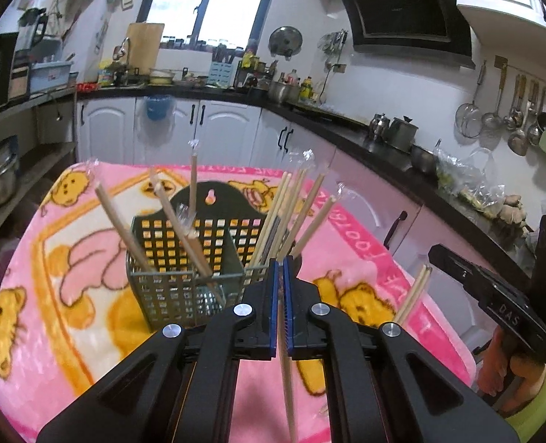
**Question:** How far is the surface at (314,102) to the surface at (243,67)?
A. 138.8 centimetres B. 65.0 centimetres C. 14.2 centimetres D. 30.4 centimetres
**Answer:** B.

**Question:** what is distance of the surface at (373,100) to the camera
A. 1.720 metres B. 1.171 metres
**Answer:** B.

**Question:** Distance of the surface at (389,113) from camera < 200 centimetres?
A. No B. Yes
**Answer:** B.

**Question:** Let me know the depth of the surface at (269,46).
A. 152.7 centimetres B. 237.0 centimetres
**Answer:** A.

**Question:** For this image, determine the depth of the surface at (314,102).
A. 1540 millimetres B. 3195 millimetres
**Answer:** A.

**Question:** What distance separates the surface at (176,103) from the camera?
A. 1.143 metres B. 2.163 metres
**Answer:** A.

